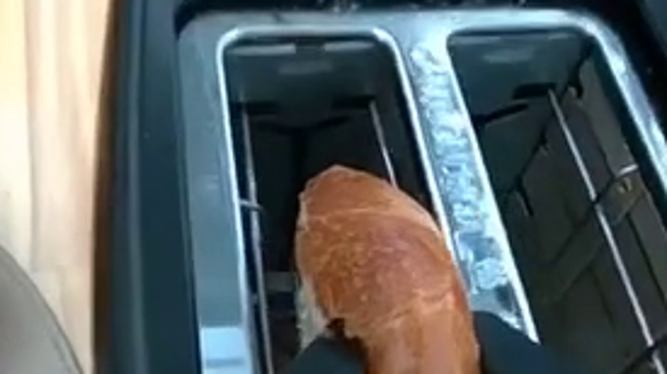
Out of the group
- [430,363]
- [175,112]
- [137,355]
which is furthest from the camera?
[175,112]

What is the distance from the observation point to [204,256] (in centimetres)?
12.3

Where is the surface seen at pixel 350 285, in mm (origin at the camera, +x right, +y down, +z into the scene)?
(2, 12, 99)

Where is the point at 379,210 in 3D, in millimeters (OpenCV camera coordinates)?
(6, 3, 109)

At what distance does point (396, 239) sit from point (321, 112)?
2.38 inches

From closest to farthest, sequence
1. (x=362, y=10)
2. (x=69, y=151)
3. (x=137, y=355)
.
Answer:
(x=137, y=355) → (x=362, y=10) → (x=69, y=151)

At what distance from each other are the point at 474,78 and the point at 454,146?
0.023 m

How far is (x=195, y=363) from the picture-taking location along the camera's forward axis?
11.4 cm

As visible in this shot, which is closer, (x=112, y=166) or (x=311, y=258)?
(x=311, y=258)

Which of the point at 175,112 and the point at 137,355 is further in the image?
the point at 175,112

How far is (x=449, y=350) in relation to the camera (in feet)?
0.298

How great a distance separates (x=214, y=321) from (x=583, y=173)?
0.274 feet

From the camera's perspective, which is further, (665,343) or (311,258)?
(665,343)

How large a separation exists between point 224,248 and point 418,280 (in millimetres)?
40

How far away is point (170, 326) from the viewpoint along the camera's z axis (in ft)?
0.383

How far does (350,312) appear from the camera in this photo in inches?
3.80

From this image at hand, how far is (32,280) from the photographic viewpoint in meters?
0.285

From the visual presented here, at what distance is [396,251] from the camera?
0.329 feet

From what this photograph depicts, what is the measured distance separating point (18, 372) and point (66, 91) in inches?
4.89

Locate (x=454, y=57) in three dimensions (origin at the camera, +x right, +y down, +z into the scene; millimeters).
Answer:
(25, -26, 161)

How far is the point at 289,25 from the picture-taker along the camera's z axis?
0.155 m

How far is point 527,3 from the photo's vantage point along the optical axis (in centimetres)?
16.6

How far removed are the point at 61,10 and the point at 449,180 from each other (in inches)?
10.66
